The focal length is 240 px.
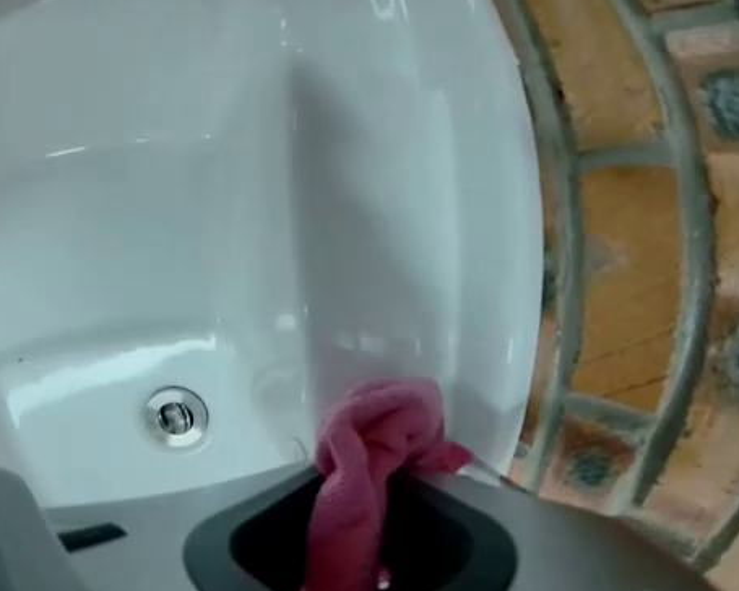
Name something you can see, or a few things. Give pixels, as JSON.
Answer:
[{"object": "brick wall", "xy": [682, 232]}, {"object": "white sink", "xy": [83, 249]}, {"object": "round drain", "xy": [176, 414]}]

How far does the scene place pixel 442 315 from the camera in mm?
135

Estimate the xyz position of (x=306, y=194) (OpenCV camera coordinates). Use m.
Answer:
(-0.031, -0.051, 0.117)

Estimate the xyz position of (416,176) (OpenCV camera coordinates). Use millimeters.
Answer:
(25, -65, 128)

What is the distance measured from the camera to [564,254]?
11.8 cm

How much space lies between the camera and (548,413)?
0.397 ft

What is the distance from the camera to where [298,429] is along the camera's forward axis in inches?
4.69

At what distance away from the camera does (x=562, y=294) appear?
4.68 inches

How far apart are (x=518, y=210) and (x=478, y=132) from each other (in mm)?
51

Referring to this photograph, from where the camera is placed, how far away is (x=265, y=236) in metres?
0.112

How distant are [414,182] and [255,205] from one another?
82 millimetres

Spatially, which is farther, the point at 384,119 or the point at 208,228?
the point at 384,119

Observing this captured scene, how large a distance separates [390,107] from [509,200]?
84mm

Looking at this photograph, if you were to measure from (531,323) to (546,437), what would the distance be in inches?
2.87

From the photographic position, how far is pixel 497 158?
12.9 centimetres

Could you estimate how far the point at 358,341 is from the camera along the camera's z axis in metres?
0.125
